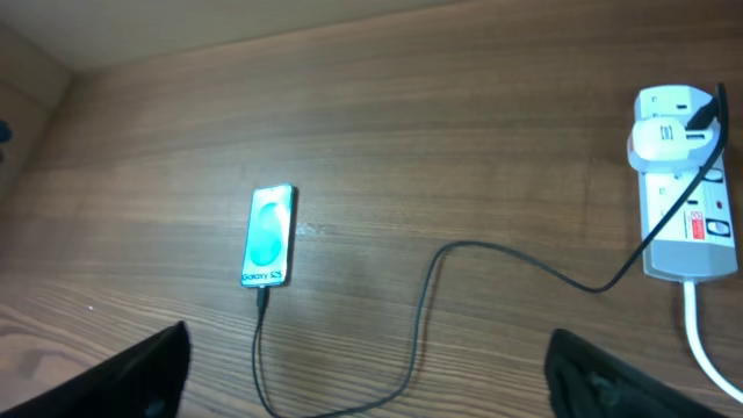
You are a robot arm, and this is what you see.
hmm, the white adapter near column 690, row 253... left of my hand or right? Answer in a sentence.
The white adapter near column 690, row 253 is positioned to the gripper's right.

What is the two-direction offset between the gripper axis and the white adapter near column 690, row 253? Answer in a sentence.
To line the gripper up with the white adapter near column 690, row 253 in its own frame, it should move 28.9 cm right and 10.6 cm down.

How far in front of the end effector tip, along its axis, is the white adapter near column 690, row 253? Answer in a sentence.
Along the gripper's pointing direction, the white adapter near column 690, row 253 lies ahead of the fingertips by 21.9 cm.

